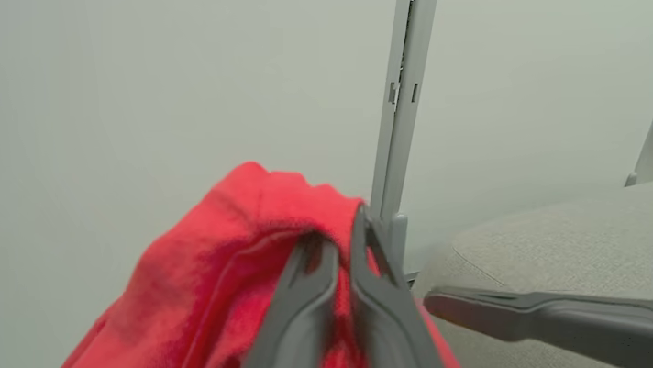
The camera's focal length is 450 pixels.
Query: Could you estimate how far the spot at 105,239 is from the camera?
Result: Its depth is about 24.1in.
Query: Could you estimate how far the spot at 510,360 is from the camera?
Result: Its depth is about 19.2in.
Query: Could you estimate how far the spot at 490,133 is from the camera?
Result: Its depth is about 37.9in.
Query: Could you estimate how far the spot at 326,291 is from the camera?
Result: Its depth is about 3.1in.
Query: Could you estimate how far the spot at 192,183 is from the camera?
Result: Its depth is about 25.5in.
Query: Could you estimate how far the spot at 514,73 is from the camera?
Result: Its depth is about 36.8in.
